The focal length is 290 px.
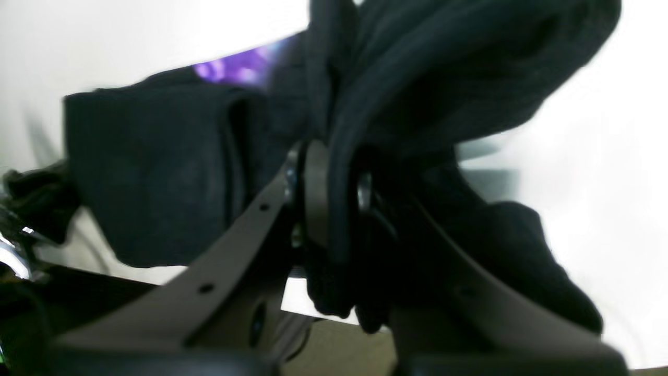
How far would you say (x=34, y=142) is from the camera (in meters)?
0.359

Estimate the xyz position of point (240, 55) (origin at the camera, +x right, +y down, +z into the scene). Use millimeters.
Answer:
(-73, -104, 225)

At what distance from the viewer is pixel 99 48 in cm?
27.2

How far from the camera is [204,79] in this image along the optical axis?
0.785 feet

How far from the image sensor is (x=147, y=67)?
0.846 ft

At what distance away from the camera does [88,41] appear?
274mm

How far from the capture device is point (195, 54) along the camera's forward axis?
237mm

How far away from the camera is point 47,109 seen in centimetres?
32.9

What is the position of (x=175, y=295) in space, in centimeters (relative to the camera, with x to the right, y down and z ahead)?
(-3.1, 2.1, 5.5)

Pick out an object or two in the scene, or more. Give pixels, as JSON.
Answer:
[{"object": "shirt", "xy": [156, 166]}]

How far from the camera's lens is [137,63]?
0.855 ft
